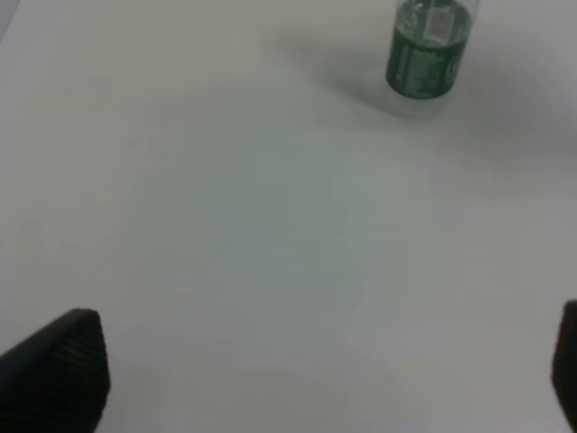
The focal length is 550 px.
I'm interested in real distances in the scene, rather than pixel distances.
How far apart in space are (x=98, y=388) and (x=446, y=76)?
1.109 feet

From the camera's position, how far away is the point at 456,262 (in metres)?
0.344

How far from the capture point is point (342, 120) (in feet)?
1.345

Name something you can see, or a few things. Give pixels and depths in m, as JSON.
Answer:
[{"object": "bottle", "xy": [430, 47], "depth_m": 0.363}]

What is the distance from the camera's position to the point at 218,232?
35.5cm

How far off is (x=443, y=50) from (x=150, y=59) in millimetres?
228

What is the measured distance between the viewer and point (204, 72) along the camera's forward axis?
0.435 metres

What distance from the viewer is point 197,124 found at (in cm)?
40.4

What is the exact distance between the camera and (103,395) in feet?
0.406

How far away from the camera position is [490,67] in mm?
445

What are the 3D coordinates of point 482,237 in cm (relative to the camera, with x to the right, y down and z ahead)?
(12.2, 1.1, 35.5)

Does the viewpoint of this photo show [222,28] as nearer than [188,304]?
No

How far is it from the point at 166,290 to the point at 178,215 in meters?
0.054

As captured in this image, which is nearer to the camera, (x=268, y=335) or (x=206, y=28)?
(x=268, y=335)

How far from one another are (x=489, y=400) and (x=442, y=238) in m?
0.103

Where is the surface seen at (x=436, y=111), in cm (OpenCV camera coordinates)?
(10.9, -8.2, 41.6)

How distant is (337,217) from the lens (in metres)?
0.362
